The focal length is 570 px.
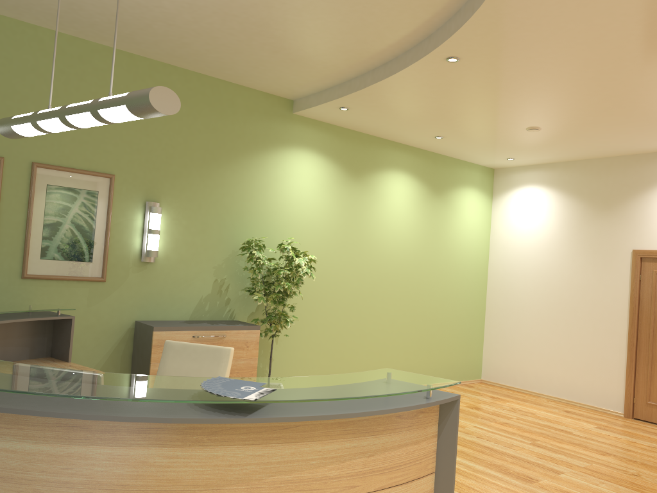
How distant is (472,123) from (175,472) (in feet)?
17.7

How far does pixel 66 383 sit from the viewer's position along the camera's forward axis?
2.03m

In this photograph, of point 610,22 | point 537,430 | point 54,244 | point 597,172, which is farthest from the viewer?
point 597,172

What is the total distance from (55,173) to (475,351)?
6391 millimetres

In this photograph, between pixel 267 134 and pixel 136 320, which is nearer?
pixel 136 320

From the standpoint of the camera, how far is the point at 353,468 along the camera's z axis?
7.32 ft

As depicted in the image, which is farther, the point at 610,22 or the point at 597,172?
the point at 597,172

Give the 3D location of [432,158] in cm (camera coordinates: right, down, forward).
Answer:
(148, -125, 807)

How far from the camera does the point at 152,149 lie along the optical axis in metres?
5.52

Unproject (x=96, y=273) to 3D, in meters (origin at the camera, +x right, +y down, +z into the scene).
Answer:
(-2.13, 0.24, 5.22)

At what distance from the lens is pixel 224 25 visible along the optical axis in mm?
4591

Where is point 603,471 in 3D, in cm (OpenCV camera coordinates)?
(242, 198, 501)

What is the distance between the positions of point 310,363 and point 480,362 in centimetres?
333

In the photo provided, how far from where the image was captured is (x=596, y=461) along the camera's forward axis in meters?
5.29

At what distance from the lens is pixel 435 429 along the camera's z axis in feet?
8.42

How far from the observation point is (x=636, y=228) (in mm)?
7237

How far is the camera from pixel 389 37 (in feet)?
15.1

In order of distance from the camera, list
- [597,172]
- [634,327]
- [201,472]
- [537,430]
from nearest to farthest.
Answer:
[201,472], [537,430], [634,327], [597,172]

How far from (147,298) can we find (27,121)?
2.66 m

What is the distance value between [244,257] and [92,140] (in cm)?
193

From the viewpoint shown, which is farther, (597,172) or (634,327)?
(597,172)

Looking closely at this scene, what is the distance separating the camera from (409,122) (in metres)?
6.60

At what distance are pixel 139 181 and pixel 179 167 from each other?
0.43 m
